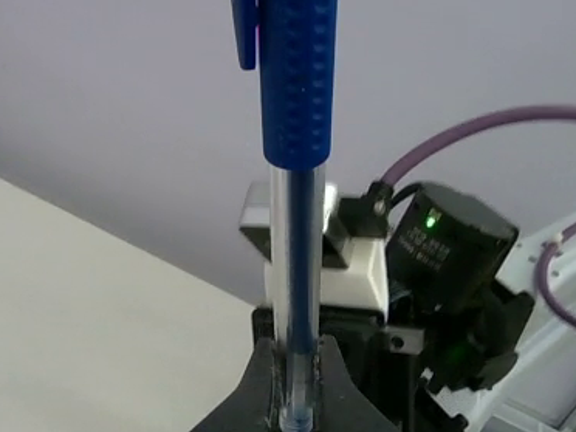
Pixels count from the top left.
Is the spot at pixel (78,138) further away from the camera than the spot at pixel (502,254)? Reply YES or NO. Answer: YES
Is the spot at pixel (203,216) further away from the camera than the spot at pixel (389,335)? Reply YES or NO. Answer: YES
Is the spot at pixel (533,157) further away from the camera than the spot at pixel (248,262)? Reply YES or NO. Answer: NO
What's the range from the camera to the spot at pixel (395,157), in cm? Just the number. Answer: 76.2
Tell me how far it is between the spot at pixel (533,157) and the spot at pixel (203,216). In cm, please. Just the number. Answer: 44.2
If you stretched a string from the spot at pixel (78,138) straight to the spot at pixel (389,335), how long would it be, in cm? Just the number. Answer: 72.5
